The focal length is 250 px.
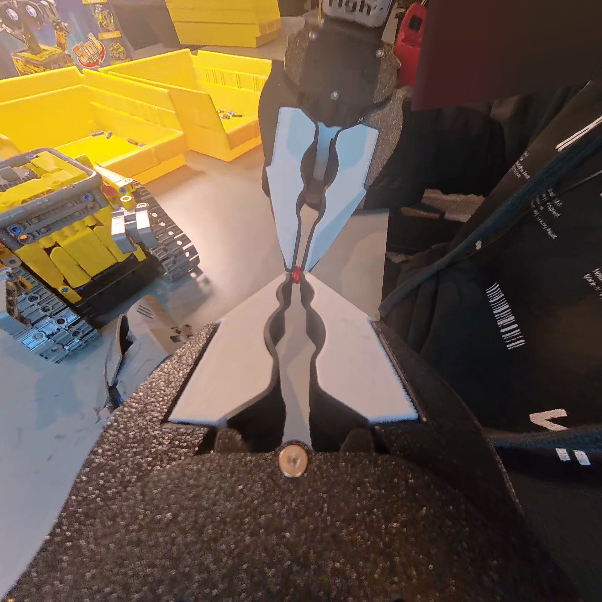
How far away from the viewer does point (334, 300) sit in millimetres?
109

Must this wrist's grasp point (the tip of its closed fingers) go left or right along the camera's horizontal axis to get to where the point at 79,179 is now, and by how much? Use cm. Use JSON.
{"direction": "left", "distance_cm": 17.2}

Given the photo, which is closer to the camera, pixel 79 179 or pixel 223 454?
pixel 223 454

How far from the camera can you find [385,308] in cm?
23.5

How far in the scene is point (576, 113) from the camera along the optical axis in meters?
0.154

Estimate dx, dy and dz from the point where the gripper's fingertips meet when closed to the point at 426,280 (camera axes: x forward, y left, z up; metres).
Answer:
(0.053, -0.103, 0.002)

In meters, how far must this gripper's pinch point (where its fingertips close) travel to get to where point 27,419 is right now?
0.240

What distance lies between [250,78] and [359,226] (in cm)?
44.3

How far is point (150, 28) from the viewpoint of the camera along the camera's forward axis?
2.505ft

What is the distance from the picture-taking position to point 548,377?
120 mm

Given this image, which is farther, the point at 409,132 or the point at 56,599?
the point at 409,132

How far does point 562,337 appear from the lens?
121 millimetres

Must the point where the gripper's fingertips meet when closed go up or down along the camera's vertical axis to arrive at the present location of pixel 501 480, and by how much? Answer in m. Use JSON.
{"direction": "down", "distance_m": 0.052}

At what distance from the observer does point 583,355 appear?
0.112 m

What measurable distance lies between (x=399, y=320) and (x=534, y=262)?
0.313 feet

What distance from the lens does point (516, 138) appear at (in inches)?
10.80

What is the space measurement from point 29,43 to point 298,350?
741 millimetres

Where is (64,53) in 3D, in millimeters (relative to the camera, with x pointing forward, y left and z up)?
(492, 460, 482)

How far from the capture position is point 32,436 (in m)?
0.187

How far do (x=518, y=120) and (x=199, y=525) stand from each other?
40.3 cm

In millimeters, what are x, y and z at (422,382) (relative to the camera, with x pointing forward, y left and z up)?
(74, -36, -24)

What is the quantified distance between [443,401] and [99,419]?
0.227 meters

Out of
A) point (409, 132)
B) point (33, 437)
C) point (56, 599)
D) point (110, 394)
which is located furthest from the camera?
point (409, 132)

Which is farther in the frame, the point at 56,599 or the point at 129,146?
the point at 129,146

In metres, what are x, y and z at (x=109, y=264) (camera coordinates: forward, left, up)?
(0.231, 0.175, 0.033)

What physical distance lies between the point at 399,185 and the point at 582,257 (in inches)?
10.12

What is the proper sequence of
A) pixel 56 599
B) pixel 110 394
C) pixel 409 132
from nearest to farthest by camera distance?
pixel 56 599, pixel 110 394, pixel 409 132
